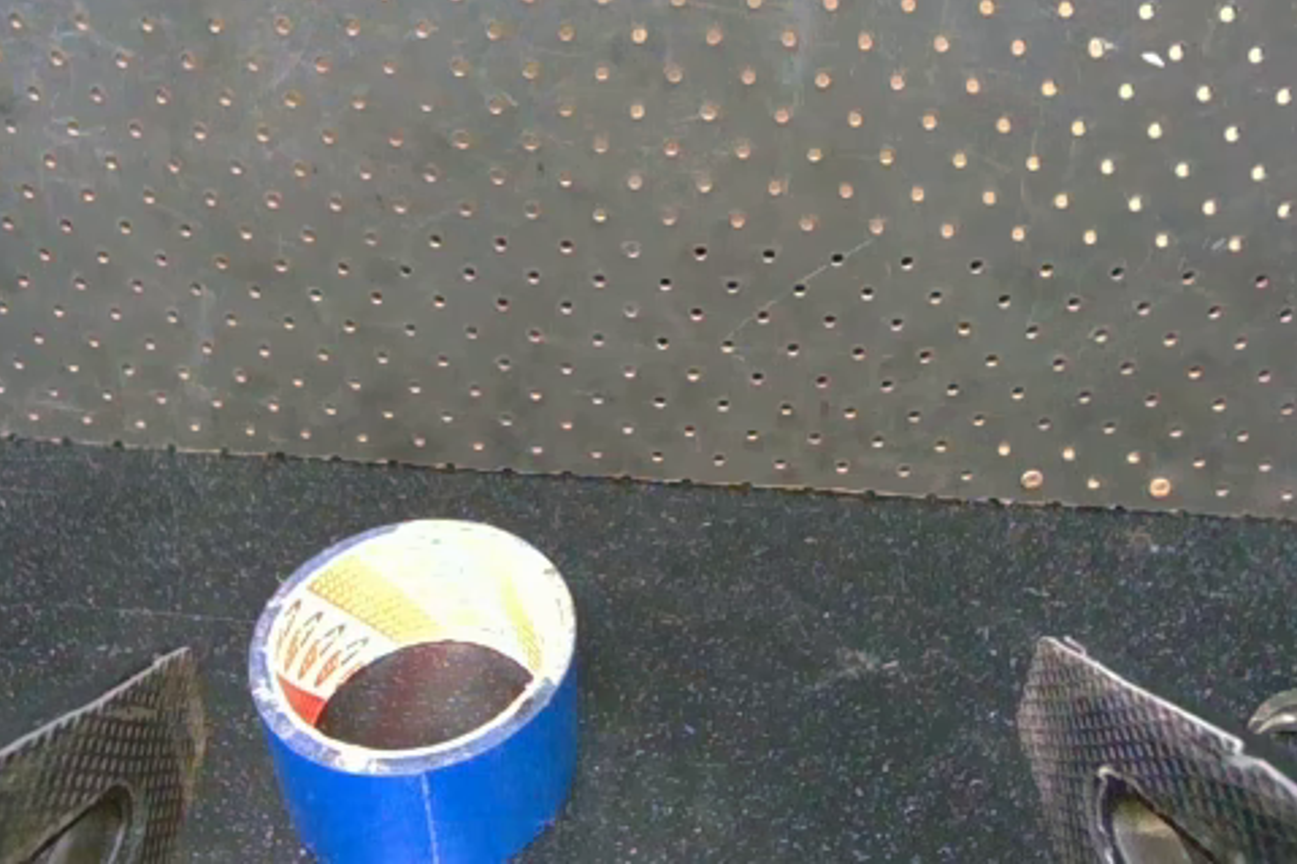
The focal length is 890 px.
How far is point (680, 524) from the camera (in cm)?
36.1
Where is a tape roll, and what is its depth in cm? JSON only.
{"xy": [412, 675], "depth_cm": 29.2}
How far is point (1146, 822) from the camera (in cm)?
7.8
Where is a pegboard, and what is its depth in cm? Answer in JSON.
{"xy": [886, 190], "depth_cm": 31.9}
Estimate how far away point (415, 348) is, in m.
0.371
